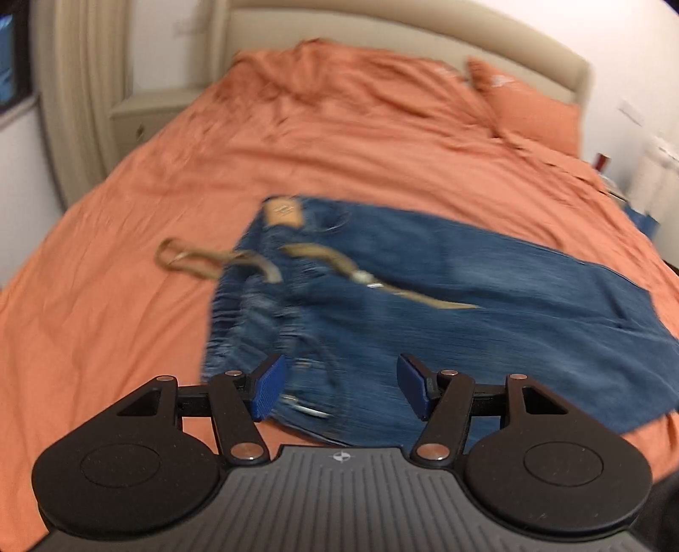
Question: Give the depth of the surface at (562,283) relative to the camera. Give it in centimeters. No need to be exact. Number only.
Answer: 46

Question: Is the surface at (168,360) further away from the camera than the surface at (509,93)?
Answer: no

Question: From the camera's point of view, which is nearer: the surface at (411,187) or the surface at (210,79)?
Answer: surface at (411,187)

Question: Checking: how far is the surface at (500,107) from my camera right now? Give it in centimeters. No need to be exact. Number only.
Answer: 103

